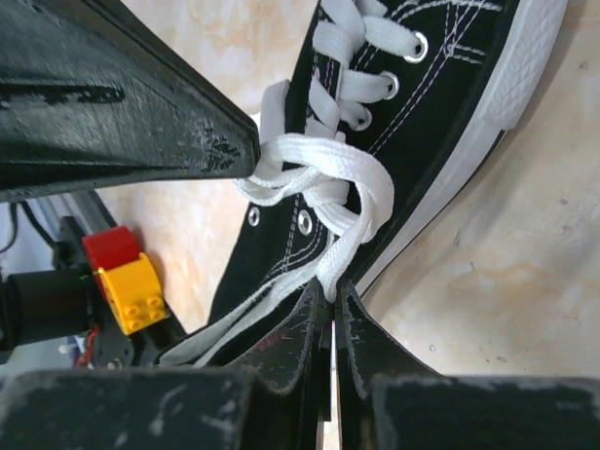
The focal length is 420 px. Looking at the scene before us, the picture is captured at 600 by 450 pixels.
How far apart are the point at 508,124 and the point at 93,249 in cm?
31.4

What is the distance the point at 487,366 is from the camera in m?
0.15

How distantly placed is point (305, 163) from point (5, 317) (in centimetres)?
34.6

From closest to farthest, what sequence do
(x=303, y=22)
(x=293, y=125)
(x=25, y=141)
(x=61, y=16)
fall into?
(x=61, y=16) < (x=25, y=141) < (x=293, y=125) < (x=303, y=22)

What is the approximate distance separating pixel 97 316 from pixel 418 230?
0.34 meters

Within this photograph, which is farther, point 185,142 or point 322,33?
point 322,33

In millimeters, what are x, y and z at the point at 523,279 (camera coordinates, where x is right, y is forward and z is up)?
(79, 141, -19)

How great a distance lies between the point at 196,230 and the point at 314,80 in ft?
0.58

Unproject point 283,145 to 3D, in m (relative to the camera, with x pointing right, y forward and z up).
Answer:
(-0.004, 0.119, 0.022)

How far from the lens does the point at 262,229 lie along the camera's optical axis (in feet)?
0.62

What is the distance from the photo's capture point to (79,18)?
0.315ft

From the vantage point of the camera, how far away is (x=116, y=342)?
37.5 cm

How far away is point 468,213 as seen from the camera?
0.15m

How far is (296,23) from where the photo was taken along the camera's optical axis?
0.22 meters

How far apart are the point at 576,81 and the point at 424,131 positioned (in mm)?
51

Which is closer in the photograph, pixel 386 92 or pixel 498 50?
pixel 498 50

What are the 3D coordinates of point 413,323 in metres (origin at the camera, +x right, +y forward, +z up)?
(0.048, 0.174, -0.042)

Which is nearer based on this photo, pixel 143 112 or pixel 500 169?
pixel 143 112

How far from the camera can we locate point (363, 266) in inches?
6.15

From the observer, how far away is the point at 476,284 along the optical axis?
0.503 ft

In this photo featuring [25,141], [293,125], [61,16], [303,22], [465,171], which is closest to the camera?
[61,16]

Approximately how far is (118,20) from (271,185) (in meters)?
0.06

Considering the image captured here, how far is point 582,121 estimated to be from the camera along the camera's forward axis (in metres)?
0.13
